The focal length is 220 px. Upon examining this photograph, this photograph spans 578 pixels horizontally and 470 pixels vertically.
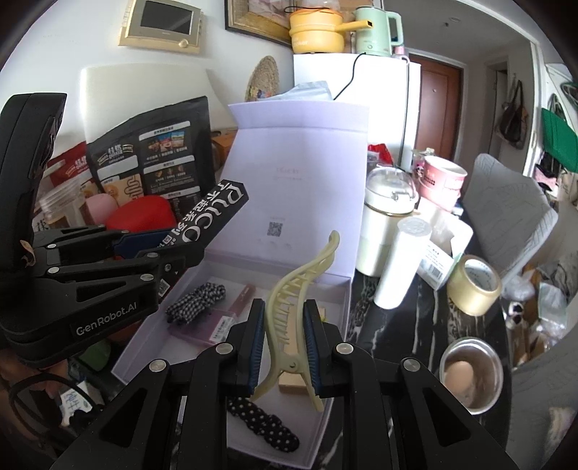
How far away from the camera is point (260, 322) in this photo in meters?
0.10

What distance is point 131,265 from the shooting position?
95 mm

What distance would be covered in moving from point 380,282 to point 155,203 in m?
0.32

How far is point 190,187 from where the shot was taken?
1.001 ft

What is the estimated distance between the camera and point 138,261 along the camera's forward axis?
10.2 centimetres

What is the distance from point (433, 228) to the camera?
1.006 feet

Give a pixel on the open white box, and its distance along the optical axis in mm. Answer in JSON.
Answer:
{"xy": [310, 431], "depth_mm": 169}

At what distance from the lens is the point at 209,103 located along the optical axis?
18.90 inches

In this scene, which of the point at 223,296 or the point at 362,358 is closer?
the point at 362,358

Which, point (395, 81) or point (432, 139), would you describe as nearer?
point (395, 81)

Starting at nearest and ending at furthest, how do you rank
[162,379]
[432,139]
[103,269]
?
1. [162,379]
2. [103,269]
3. [432,139]

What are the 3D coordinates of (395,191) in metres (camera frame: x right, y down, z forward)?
(0.139, -0.070, 0.249)

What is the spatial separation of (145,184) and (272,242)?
0.712 feet

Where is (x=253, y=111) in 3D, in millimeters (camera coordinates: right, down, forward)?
(-49, -218, 310)

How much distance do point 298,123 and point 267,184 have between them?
0.382 feet

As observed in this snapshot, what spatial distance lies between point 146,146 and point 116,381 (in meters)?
0.34

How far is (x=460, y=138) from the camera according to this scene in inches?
86.22

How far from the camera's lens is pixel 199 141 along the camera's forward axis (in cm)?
27.9

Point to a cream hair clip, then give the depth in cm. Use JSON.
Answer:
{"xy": [292, 310], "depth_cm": 11.5}
